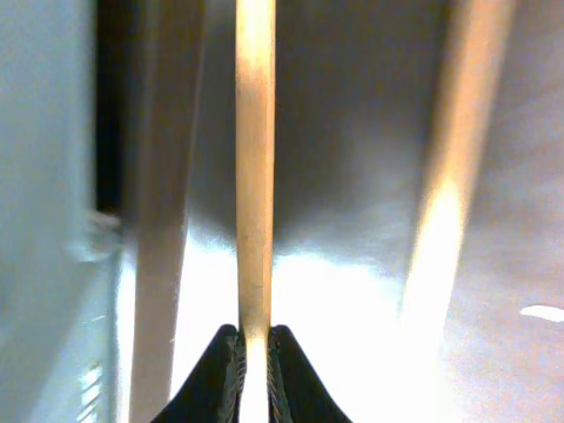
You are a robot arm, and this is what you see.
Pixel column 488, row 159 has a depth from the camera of 10.9 cm.
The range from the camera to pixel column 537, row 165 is 11.0 cm.
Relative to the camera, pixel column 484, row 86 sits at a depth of 10.3 cm.
